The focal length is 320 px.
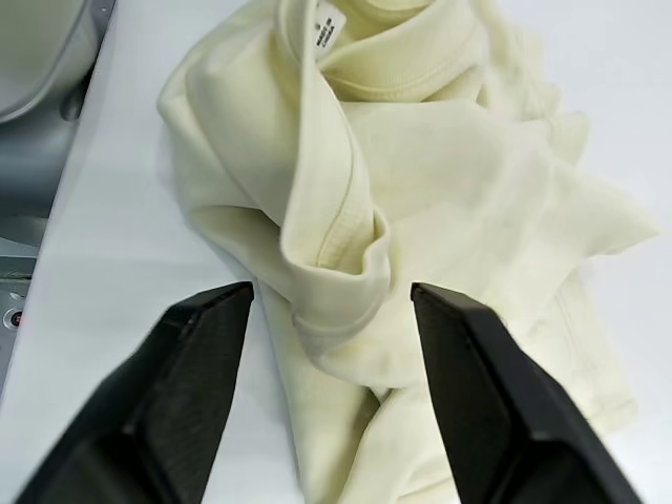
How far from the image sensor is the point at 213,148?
4.16 inches

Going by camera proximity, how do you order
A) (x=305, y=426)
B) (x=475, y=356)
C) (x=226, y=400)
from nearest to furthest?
(x=475, y=356) < (x=226, y=400) < (x=305, y=426)

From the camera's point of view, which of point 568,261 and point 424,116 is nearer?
point 424,116

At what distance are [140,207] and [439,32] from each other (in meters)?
0.129

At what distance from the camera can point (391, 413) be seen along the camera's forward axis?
0.119 metres

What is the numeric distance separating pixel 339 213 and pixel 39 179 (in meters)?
0.136

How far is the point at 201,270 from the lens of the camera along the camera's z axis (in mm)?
120

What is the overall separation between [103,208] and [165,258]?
0.094 ft

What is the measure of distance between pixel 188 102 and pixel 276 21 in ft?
0.125

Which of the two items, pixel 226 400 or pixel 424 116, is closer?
pixel 226 400

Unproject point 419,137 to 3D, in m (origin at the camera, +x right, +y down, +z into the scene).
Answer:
(0.033, -0.052, 0.124)

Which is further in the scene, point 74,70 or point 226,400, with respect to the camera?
point 74,70

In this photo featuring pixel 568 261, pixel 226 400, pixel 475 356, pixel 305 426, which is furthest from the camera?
pixel 568 261

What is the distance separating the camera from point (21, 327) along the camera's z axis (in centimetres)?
10.2

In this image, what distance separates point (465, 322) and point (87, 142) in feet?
0.478

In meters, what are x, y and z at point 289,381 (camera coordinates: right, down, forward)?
(-0.017, 0.041, 0.116)

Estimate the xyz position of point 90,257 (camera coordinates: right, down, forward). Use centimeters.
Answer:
(-8.5, -0.4, 11.2)

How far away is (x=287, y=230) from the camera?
0.275 ft

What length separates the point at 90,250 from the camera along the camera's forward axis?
0.112 m

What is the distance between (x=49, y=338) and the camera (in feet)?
0.336

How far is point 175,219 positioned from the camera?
0.123m

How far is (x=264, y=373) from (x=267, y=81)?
0.319 ft

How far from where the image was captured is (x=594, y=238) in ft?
0.526
